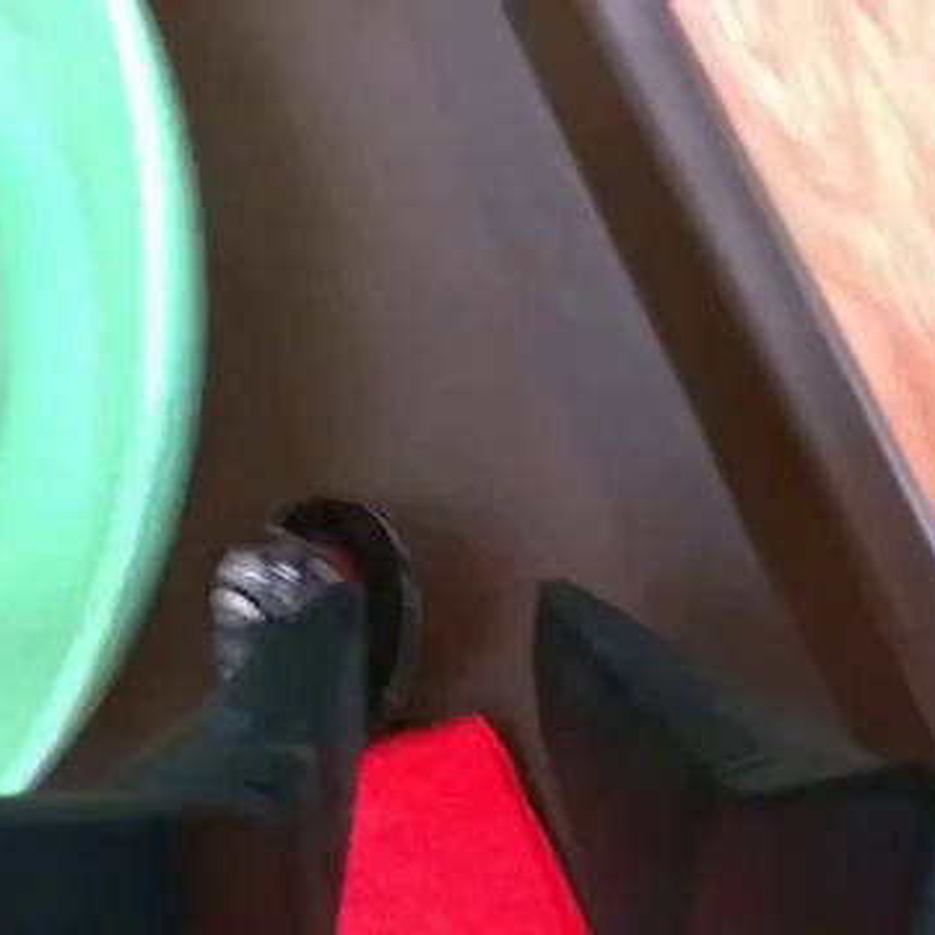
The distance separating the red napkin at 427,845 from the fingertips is 5.7 centimeters.
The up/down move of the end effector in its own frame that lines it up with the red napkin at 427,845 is 5.4 centimeters down.
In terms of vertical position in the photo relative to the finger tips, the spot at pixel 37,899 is further down.
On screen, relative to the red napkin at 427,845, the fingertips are higher.
